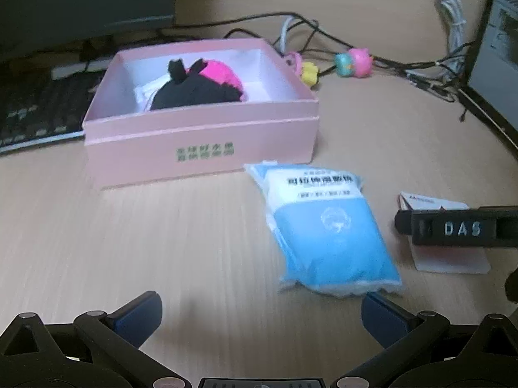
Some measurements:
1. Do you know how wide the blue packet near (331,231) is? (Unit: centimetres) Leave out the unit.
6.6
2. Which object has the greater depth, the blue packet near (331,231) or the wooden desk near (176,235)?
wooden desk
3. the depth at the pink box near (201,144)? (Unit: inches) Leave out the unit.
9.8
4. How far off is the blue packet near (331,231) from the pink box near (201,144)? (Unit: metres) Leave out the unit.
0.130
